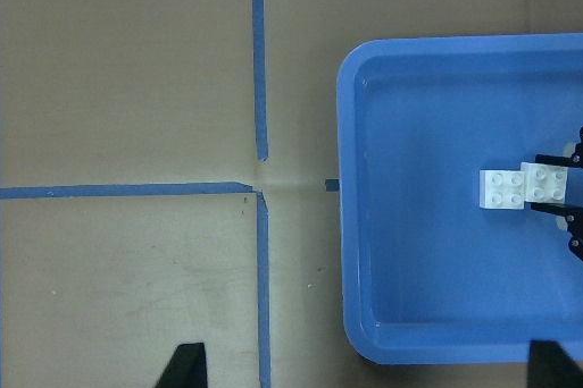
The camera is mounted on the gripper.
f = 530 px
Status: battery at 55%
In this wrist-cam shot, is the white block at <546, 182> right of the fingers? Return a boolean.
True
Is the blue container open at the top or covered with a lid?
Open at the top
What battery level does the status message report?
The battery level is 55%.
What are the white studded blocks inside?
The white blocks are in a blue tray.
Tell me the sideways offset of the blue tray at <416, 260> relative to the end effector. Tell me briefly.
6.1 cm to the right.
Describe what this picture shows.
A black gripper is at two white toy bricks in a blue tray, which sits on a brown surface marked with strips of blue tape.
